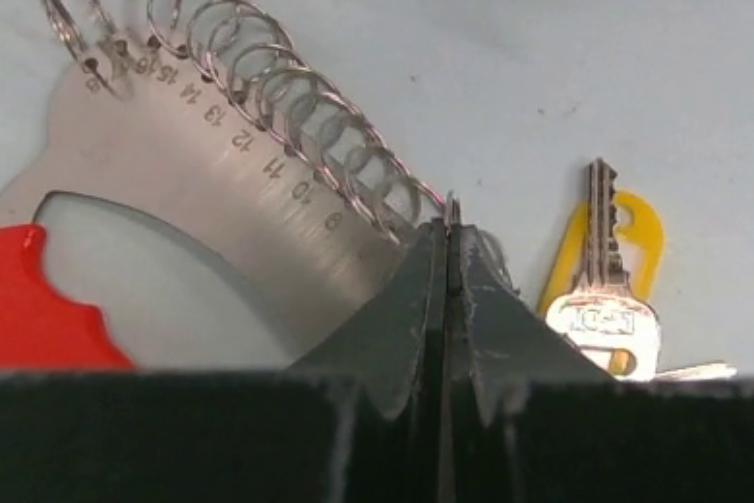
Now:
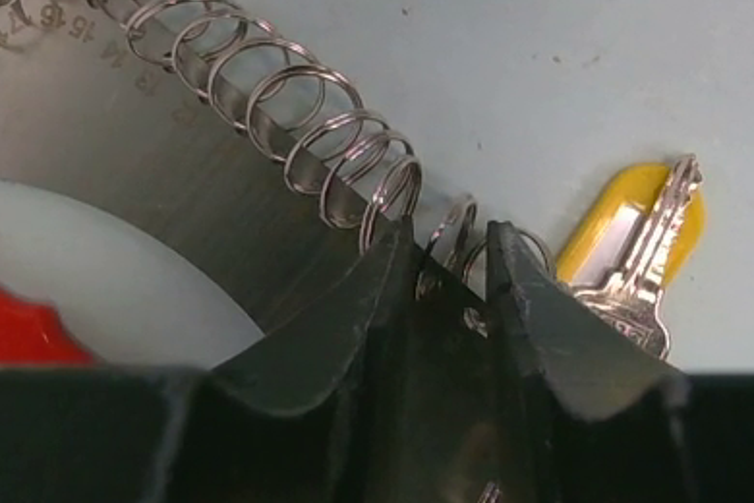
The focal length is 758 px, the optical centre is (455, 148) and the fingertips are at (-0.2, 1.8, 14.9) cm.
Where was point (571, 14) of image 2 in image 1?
[550, 76]
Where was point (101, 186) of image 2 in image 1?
[166, 203]
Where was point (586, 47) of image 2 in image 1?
[564, 101]
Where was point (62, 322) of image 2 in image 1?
[104, 323]
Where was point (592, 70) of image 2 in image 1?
[571, 119]
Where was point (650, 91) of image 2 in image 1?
[621, 134]
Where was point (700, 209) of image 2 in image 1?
[657, 226]
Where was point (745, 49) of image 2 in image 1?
[698, 98]
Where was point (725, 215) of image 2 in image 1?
[697, 233]
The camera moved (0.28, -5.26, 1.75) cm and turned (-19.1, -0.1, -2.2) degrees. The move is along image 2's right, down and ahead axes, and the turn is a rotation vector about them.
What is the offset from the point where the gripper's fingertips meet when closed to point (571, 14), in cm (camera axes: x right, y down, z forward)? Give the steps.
Same point in image 1: (550, 76)
Lens distortion: small
With the camera's turn undone = (550, 76) rotated by (19.1, 0.1, 2.2) degrees = (568, -194)
Parallax in y = -194 − 14 = -208 px
Pixels from centre = -194 − 148 = -342 px
Depth = (focal length × move down − pixels from centre × move ahead) ÷ parallax = (758 × (-5.26) − (-342) × 1.75) ÷ (-208) = (-3987.08 − (-598.5)) ÷ (-208) = -3388.58 ÷ (-208) = 16.3 cm
Right of the camera = (x − centre x) × depth ÷ focal length = (571 − 455) × 16.3 ÷ 758 = 2.5 cm
Down from the camera = (y − centre y) × depth ÷ focal length = (14 − 148) × 16.3 ÷ 758 = -2.9 cm
Offset = (right, down, depth) − fingertips = (2.5, -2.9, 16.3) − (-0.2, 1.8, 14.9) = (2.7, -4.7, 1.4) cm
If I closed now, would that point be between the fingertips? no
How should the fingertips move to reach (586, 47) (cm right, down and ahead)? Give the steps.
Same point in image 1: (564, 101)
Lens distortion: small
With the camera's turn undone = (564, 101) rotated by (19.1, 0.1, 2.2) degrees = (581, -163)
Parallax in y = -163 − 47 = -210 px
Pixels from centre = -163 − 148 = -311 px
Depth = (focal length × move down − pixels from centre × move ahead) ÷ parallax = (758 × (-5.26) − (-311) × 1.75) ÷ (-210) = (-3987.08 − (-544.25)) ÷ (-210) = -3442.83 ÷ (-210) = 16.4 cm
Right of the camera = (x − centre x) × depth ÷ focal length = (586 − 455) × 16.4 ÷ 758 = 2.8 cm
Down from the camera = (y − centre y) × depth ÷ focal length = (47 − 148) × 16.4 ÷ 758 = -2.2 cm
Offset = (right, down, depth) − fingertips = (2.8, -2.2, 16.4) − (-0.2, 1.8, 14.9) = (3.0, -4.0, 1.5) cm
If I closed now, would that point be between the fingertips? no
